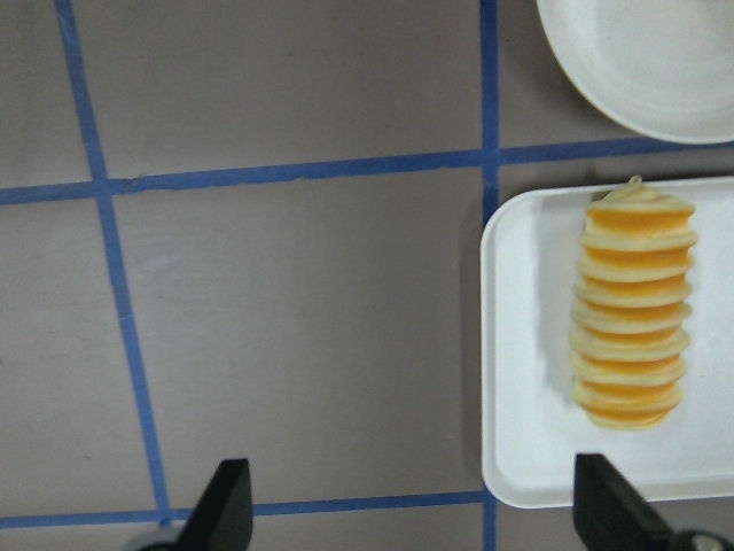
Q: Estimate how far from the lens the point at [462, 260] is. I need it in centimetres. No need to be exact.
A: 33cm
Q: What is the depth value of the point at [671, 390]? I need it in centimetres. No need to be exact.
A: 31cm
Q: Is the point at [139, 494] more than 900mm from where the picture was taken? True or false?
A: False
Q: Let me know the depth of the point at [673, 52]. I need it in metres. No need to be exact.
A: 0.30m
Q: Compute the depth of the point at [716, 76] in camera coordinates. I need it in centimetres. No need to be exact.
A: 30cm
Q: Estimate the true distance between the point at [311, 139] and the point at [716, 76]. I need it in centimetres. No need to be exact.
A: 23cm
